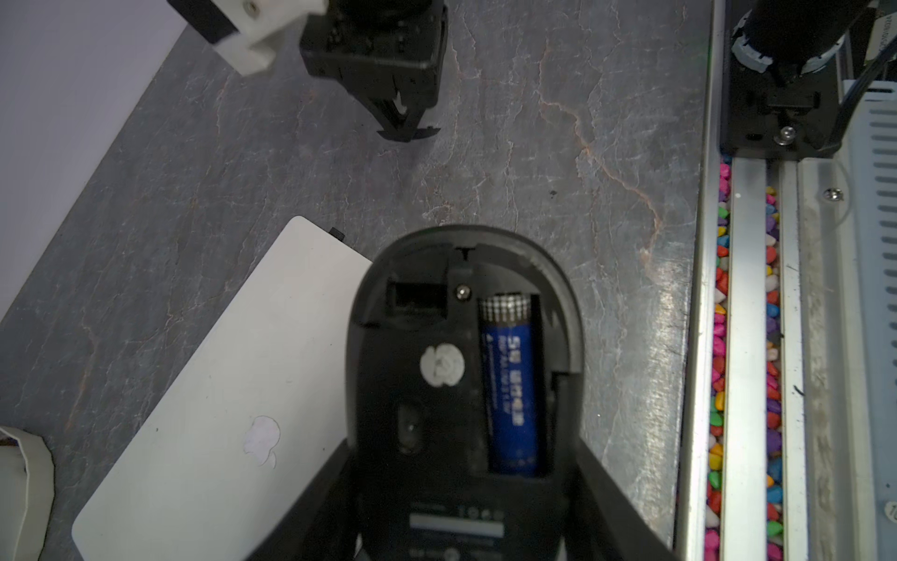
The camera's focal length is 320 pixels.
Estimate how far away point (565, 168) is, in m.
0.27
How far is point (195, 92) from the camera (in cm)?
42.9
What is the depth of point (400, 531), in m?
0.07
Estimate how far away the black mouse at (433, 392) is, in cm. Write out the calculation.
Actual size ≈ 5.4 cm
Edge pixels: (346, 392), (582, 392)
Apparent size = 582 - 346 = 236 px
Depth = focal length · actual size / apparent size = 320 · 5.4 / 236 = 7.3 cm
